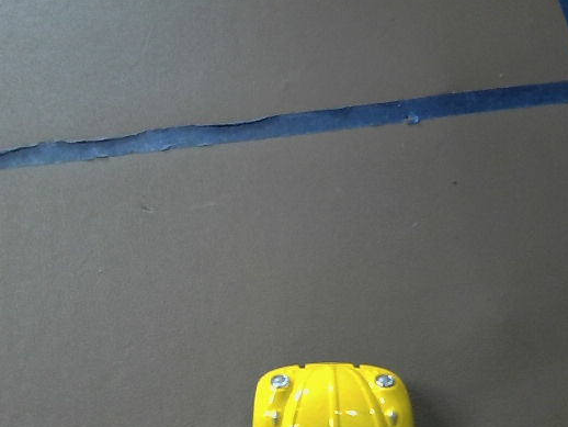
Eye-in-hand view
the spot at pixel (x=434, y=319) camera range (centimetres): 18.3
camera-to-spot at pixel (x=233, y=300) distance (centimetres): 18.4
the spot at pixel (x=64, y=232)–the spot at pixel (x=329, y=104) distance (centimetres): 11.4
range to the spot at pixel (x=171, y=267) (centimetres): 18.8
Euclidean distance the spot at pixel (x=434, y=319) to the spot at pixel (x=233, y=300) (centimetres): 7.4
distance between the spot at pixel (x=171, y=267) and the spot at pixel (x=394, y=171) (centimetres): 9.3
